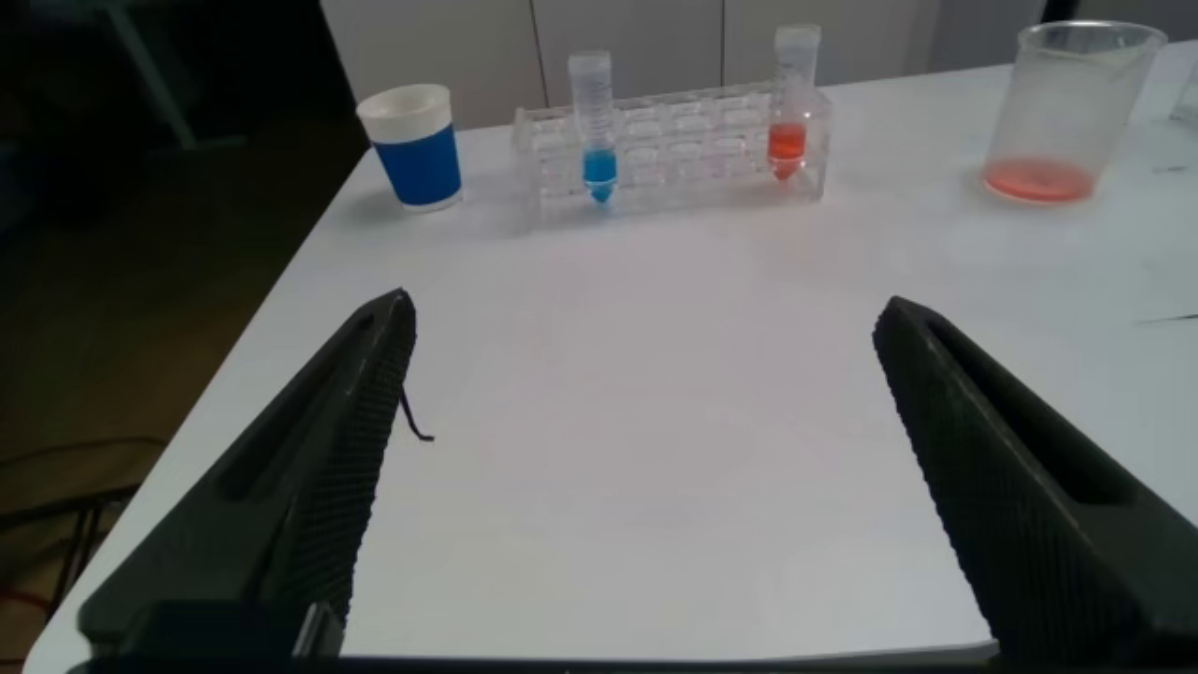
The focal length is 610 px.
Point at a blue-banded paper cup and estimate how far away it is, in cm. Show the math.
Location: (397, 139)
Edge pixels: (401, 86), (418, 211)
Apparent size = sqrt((418 - 401)^2 + (211 - 86)^2) = 126 px
Real size ≈ 10.9 cm
Distance from the camera = focal length * real size / apparent size = 610 * 10.9 / 126 = 52.8 cm
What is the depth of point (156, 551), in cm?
6.6
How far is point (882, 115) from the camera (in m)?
0.578
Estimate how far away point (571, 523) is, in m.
0.284
